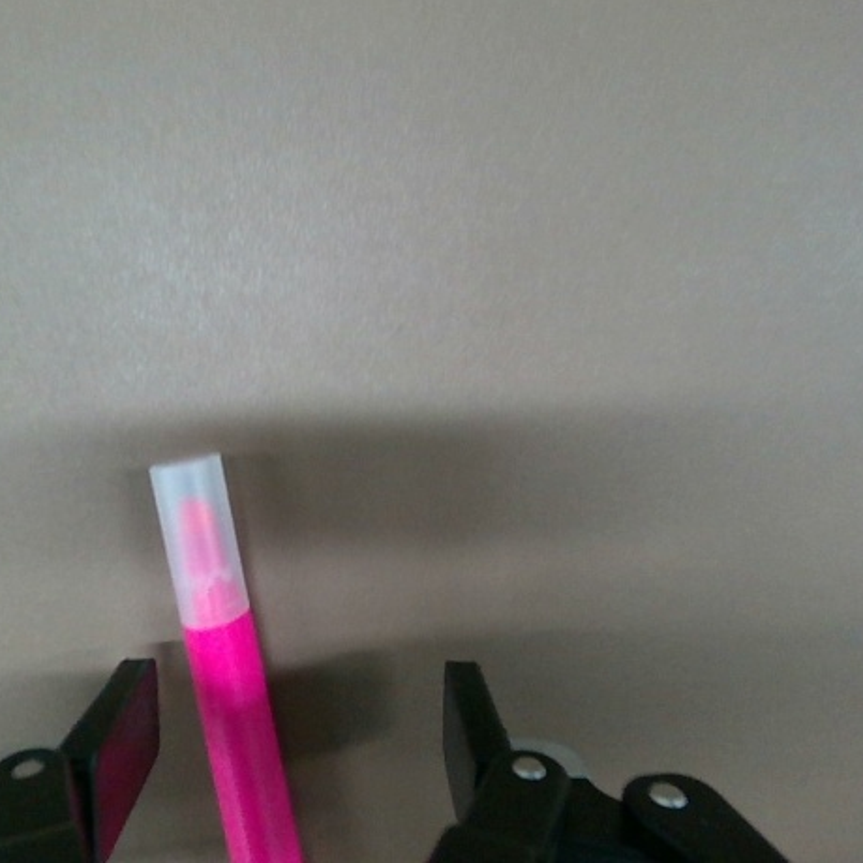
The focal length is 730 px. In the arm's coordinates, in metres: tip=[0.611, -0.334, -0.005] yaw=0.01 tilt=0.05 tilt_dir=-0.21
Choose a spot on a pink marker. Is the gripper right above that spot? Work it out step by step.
Pink marker: pixel (224, 715)
Where the gripper would land: (299, 693)
Gap right in the picture ≈ -0.016 m
Gap up in the picture ≈ 0.001 m
Picture right, in the arm's axes = (cos(yaw), sin(yaw)) = (cos(0.01), sin(0.01)) = (1.000, 0.010)
Picture up, in the arm's axes = (-sin(yaw), cos(yaw)) = (-0.010, 1.000)
Move = gap right * picture right + gap up * picture up = -0.016 * (1.000, 0.010) + 0.001 * (-0.010, 1.000) = (-0.016, 0.001) m
Goal = tip + move = (0.611, -0.334) + (-0.016, 0.001) = (0.595, -0.333) m
Length of the move = sqrt((-0.016)^2 + 0.001^2) = 0.016 m
Lined up (within 0.02 m)? 0.016 < 0.02, so yes
